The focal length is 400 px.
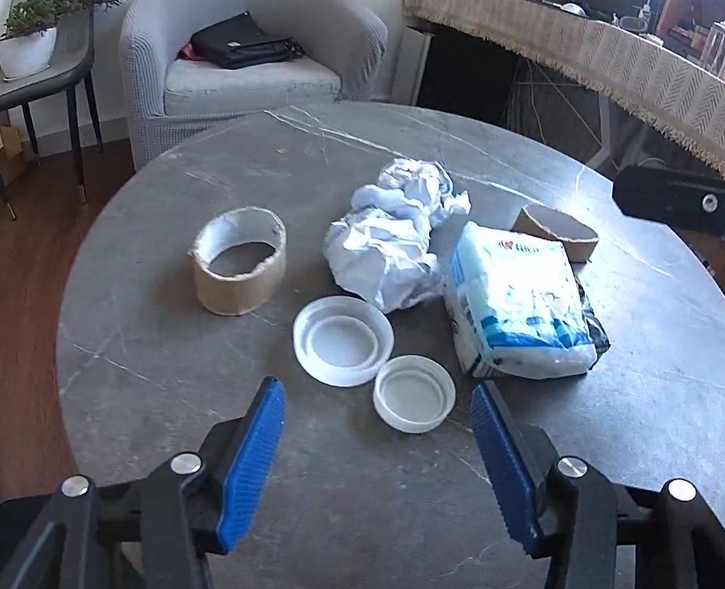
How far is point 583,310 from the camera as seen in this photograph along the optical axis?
0.554ft

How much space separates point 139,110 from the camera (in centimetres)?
79.8

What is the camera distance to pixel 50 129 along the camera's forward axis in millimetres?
1154

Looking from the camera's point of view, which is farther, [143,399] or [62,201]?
[62,201]

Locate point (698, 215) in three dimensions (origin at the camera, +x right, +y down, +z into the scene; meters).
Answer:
(0.105, -0.024, 0.091)

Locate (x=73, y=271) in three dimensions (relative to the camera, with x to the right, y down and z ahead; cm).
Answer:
(-15.6, -1.1, 17.4)

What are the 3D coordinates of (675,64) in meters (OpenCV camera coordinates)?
(0.654, -0.483, 0.539)

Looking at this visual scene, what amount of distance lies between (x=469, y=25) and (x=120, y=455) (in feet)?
4.83

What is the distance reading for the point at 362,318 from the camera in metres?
0.17

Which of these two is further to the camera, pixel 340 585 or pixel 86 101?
pixel 86 101

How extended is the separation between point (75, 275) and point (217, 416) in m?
0.12

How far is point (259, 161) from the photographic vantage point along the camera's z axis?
27.4 cm

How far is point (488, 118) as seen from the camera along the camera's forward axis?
1595mm

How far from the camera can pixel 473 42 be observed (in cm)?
131.0

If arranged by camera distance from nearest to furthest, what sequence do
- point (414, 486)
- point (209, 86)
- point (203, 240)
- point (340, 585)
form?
point (340, 585) → point (414, 486) → point (203, 240) → point (209, 86)

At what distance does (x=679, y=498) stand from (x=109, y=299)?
8.68 inches

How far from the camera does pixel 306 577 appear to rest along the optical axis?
10.2 centimetres

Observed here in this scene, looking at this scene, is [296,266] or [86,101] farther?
[86,101]

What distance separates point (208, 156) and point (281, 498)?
0.800 ft

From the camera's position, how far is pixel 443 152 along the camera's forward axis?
32.8cm

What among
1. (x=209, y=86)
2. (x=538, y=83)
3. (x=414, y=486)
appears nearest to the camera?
(x=414, y=486)

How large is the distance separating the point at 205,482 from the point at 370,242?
0.395ft

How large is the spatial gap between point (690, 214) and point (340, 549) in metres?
0.15
